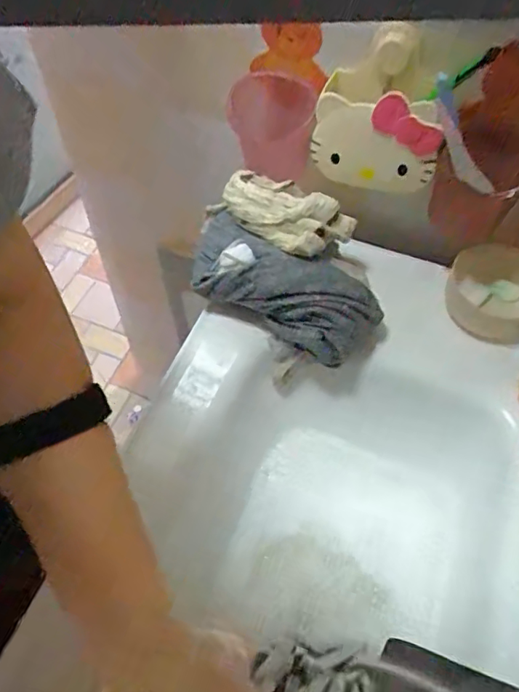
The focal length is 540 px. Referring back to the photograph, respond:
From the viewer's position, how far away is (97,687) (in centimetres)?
30.7

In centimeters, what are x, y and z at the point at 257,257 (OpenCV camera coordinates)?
(-0.2, -9.0, 54.6)

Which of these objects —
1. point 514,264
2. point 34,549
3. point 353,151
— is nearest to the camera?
point 34,549

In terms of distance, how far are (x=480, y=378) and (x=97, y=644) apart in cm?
47.4

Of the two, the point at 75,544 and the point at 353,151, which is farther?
the point at 353,151

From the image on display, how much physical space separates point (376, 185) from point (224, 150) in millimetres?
225

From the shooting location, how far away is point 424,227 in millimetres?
606

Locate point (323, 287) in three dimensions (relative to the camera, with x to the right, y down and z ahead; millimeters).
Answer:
(63, -58, 533)

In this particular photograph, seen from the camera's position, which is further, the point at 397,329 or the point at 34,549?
the point at 397,329

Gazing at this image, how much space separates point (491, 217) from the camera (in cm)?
55.4

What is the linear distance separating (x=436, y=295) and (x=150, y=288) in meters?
0.563

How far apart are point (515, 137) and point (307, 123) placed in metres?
0.199

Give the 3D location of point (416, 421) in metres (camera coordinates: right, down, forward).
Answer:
(0.186, 0.089, 0.633)

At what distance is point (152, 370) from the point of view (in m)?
1.116

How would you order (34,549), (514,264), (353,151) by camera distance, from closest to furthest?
(34,549), (353,151), (514,264)

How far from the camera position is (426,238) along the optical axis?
2.047 feet

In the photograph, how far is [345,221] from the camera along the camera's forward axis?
584 mm

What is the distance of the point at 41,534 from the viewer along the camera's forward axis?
1.036 feet

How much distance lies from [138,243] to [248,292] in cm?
46.8

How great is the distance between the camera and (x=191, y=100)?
27.53 inches

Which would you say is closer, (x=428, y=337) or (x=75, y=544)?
(x=75, y=544)

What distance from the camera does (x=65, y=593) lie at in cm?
31.5

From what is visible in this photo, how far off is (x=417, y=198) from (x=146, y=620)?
0.466 m
